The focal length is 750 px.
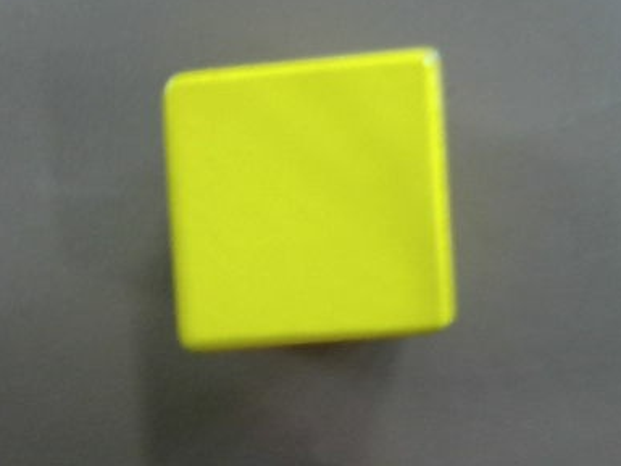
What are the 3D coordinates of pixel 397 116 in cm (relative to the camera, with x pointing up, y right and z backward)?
(2.0, 1.5, -13.2)

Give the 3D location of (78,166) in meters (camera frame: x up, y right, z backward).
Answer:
(0.017, -0.058, -0.184)

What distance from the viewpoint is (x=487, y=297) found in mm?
184

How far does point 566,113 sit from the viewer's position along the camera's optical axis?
183 mm

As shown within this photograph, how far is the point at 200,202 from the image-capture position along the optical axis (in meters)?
0.13

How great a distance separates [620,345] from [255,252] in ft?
0.33

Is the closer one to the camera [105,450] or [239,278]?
[239,278]

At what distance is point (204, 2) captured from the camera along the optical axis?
0.601ft

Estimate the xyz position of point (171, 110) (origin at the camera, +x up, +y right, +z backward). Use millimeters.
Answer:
(22, -25, -133)

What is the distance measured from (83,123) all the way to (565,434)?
5.51 inches

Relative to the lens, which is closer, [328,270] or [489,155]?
[328,270]

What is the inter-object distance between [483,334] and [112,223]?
0.10 metres

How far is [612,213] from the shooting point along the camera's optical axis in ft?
0.60

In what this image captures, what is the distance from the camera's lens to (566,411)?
0.603 feet

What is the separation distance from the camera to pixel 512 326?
7.23 inches

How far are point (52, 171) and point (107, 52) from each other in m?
0.03

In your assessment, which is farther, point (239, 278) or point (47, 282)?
point (47, 282)

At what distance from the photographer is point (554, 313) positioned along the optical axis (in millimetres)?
183

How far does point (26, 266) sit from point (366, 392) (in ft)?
0.30

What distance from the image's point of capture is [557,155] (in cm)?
18.3

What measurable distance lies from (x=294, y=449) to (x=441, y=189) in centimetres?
8.4
